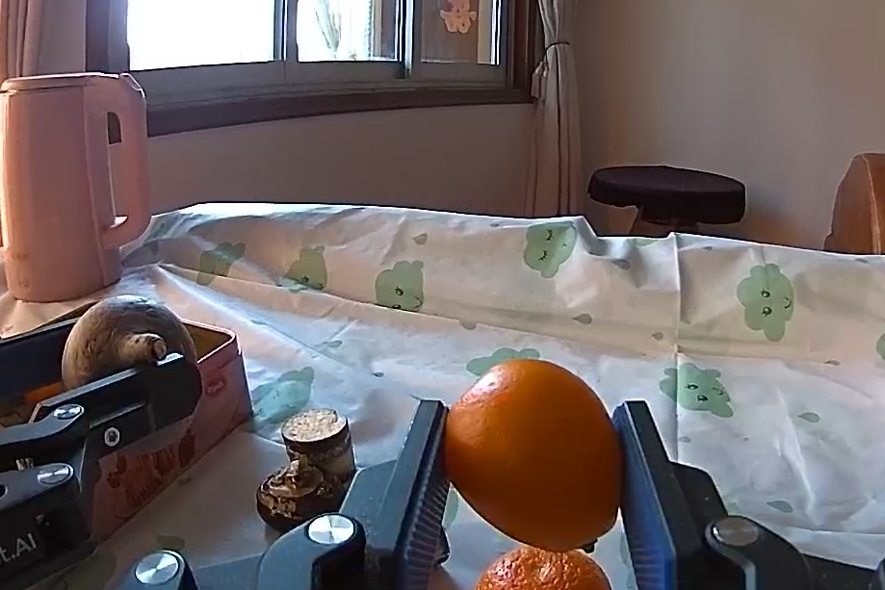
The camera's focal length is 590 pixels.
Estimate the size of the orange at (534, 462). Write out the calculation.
Real size ≈ 3.1 cm
Opposite edges: (482, 515), (598, 399)
Apparent size = √((598 - 482)² + (515 - 399)²) = 164 px
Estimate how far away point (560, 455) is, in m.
0.102
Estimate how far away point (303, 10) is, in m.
1.542
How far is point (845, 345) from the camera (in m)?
0.390
